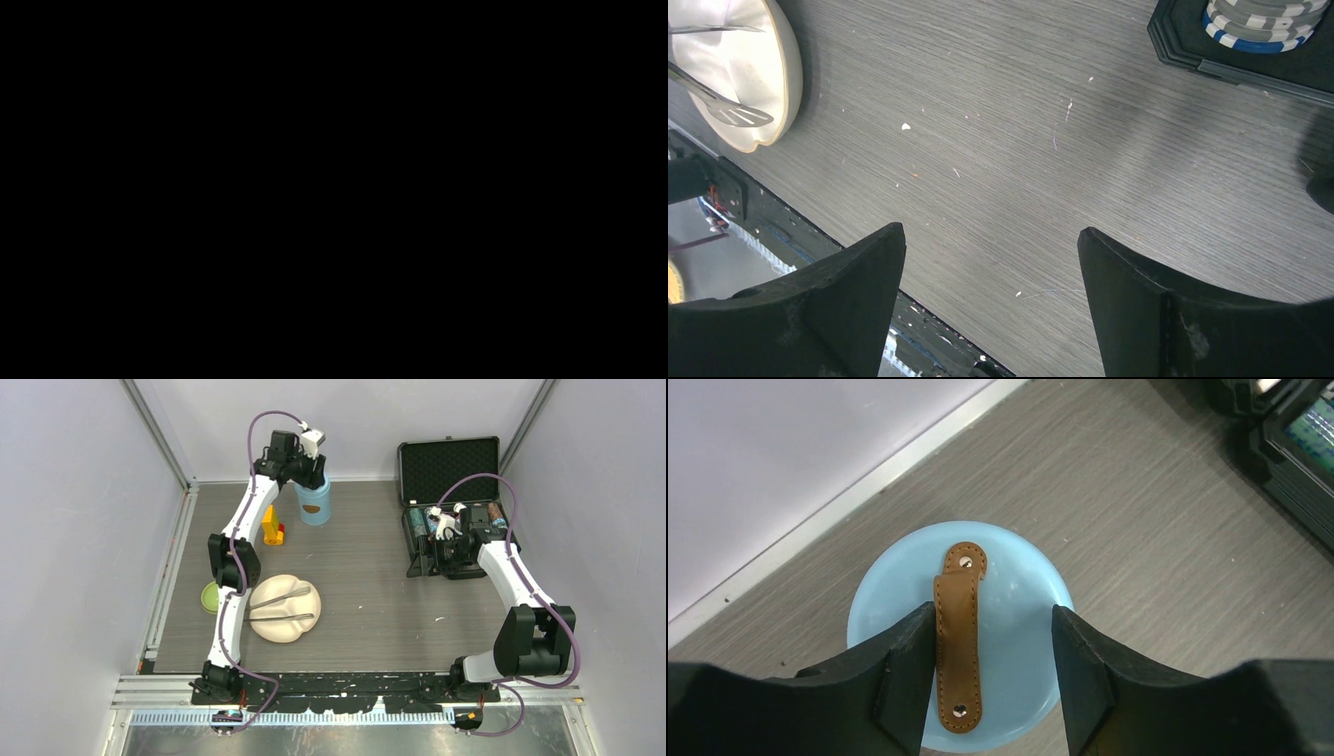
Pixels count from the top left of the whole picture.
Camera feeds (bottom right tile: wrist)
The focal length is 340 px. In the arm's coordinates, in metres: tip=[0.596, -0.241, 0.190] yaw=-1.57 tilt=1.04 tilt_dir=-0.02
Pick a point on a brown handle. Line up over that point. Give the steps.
Brown handle: pixel (957, 639)
Going straight down, the gripper lands at: (994, 611)
Offset right in the picture ~ -0.016 m
Offset up in the picture ~ -0.013 m
Picture right, in the arm's axes = (cos(yaw), sin(yaw)) = (cos(-1.57), sin(-1.57)) = (0.001, -1.000)
Picture up, in the arm's axes = (-sin(yaw), cos(yaw)) = (1.000, 0.001)
Move = offset right * picture right + offset up * picture up = -0.016 * (0.001, -1.000) + (-0.013) * (1.000, 0.001) = (-0.013, 0.016) m
New position = tip + move = (0.596, -0.241) + (-0.013, 0.016) = (0.583, -0.225) m
Length of the move = sqrt((-0.013)**2 + 0.016**2) = 0.021 m
Lined up already (within 0.02 m)? 0.021 >= 0.02, so no
